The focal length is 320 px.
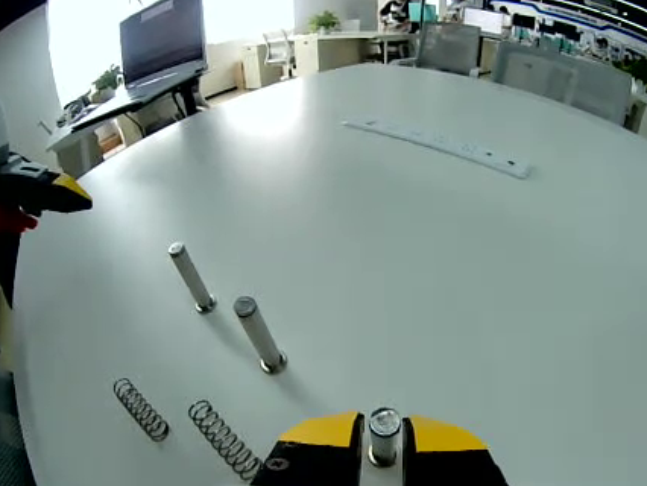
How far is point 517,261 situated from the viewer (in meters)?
0.23

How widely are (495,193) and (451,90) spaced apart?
50.2 cm

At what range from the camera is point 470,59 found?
184.7 cm

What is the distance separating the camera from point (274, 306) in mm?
224

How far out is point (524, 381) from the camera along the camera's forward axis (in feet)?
0.49

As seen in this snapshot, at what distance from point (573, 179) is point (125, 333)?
51.9 centimetres

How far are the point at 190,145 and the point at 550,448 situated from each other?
618 millimetres

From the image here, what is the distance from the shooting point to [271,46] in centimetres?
370.0

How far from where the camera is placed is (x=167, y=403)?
0.559 ft

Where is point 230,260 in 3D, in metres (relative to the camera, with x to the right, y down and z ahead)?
(-0.081, 0.014, 0.268)

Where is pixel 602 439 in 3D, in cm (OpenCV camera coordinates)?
(15.6, 11.4, 10.5)

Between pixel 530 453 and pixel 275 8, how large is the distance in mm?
5123

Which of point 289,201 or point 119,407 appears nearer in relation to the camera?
point 119,407

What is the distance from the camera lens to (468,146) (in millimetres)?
397

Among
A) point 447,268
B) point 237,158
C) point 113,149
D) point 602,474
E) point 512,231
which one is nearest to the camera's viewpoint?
point 602,474

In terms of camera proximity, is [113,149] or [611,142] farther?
[113,149]

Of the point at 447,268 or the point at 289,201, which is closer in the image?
the point at 447,268

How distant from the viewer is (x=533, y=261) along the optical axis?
8.76 inches

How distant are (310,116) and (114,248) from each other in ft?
1.30

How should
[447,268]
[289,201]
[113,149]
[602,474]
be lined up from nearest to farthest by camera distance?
1. [602,474]
2. [447,268]
3. [289,201]
4. [113,149]

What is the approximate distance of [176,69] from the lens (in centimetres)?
70.9

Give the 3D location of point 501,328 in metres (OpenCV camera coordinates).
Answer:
(0.116, 0.056, 0.182)

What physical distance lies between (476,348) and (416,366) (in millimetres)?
40
